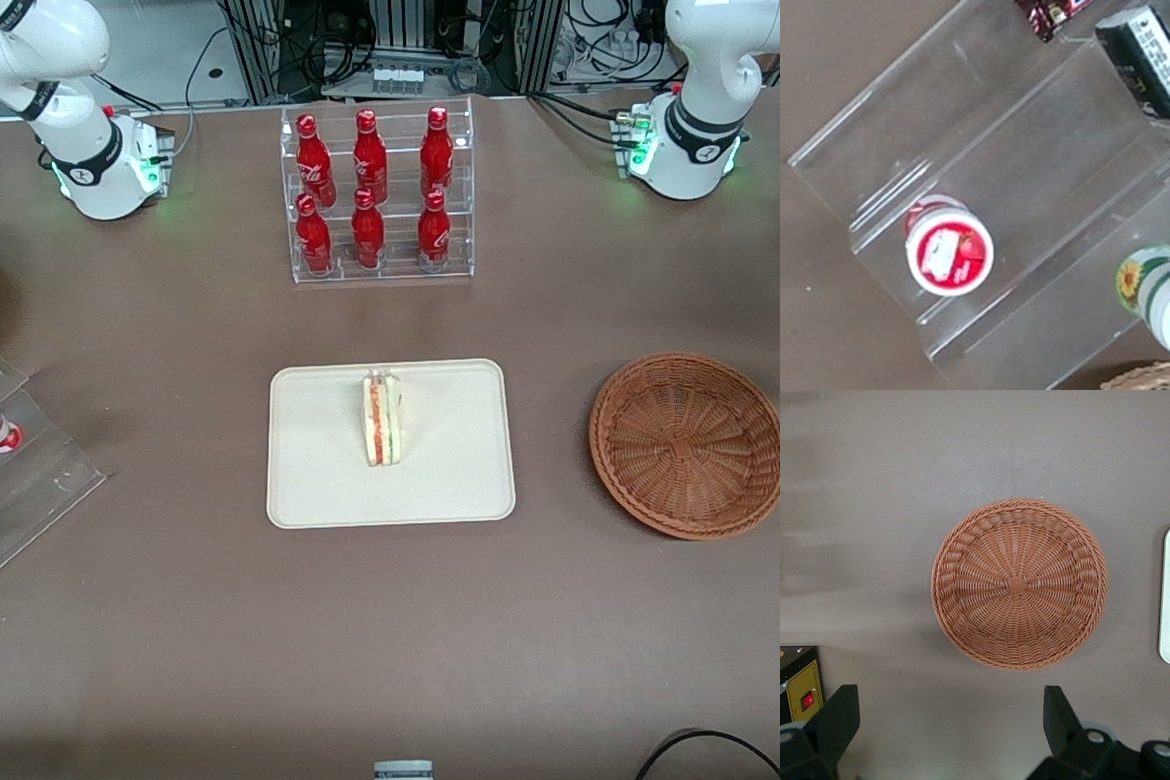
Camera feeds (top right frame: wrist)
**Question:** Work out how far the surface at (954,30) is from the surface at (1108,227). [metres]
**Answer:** It's about 0.201 metres.

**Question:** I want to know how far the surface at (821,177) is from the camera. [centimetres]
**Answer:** Looks like 58.1 centimetres.

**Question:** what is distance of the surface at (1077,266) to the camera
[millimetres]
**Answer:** 602 millimetres from the camera.

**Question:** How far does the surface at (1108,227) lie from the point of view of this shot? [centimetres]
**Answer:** About 61.1 centimetres from the camera.

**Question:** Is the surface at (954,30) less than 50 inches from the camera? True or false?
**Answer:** True.

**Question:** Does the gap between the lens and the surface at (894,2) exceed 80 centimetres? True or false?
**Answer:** False.

